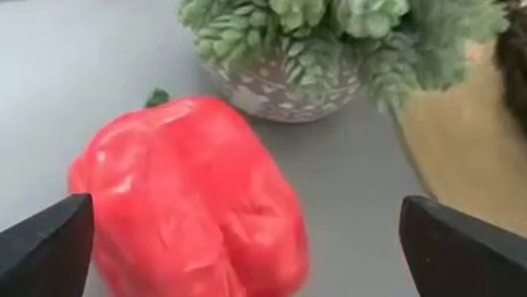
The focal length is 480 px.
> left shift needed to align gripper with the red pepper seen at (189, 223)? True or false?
True
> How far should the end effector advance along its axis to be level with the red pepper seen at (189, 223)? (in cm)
2.9
